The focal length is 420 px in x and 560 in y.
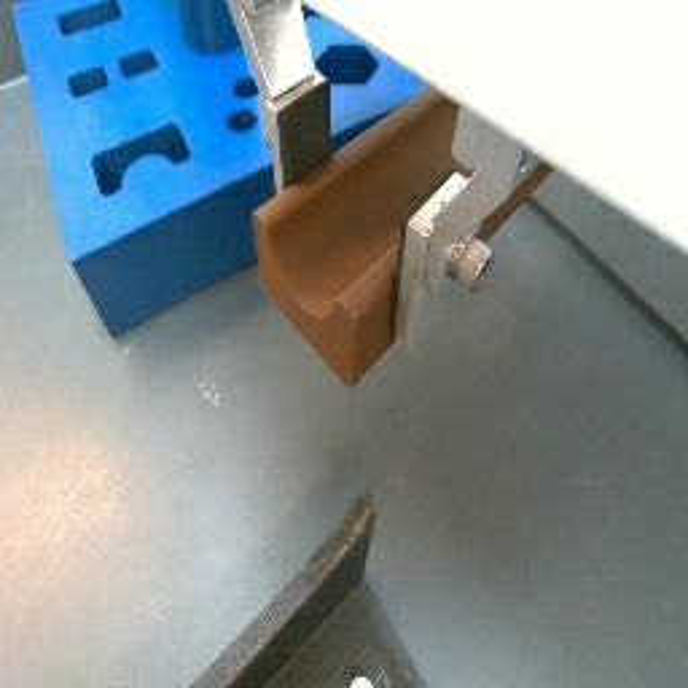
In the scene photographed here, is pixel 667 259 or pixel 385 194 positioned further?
pixel 667 259

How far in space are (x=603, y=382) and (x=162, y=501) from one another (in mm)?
239

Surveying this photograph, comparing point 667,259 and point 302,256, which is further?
point 667,259

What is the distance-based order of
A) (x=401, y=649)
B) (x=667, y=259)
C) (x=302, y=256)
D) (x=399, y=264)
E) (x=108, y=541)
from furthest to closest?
(x=667, y=259)
(x=108, y=541)
(x=401, y=649)
(x=302, y=256)
(x=399, y=264)

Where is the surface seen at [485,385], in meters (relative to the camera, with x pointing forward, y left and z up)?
(0.232, -0.082, -0.017)

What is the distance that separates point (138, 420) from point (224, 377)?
0.047 m

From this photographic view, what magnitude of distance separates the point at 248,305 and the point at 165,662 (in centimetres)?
14.4

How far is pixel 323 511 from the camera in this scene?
20.1cm

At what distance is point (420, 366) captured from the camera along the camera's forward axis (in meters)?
0.237

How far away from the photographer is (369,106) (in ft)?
0.848

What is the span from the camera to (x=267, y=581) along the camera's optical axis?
0.615 feet

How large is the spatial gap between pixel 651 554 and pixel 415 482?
0.363 feet

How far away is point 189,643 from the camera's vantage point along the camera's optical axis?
0.579 feet

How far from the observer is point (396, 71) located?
0.277 m

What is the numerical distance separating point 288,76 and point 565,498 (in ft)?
0.623

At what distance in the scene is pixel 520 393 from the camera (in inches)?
9.04

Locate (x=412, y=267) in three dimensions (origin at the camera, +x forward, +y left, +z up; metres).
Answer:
(0.108, -0.020, 0.015)

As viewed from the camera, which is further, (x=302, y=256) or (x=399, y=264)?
(x=302, y=256)

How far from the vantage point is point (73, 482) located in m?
0.207

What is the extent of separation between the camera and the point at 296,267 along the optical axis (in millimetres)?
138

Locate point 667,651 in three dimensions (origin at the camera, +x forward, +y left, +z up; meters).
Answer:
(0.177, -0.140, -0.098)

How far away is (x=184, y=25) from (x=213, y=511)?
239mm

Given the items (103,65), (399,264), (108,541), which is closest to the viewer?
(399,264)
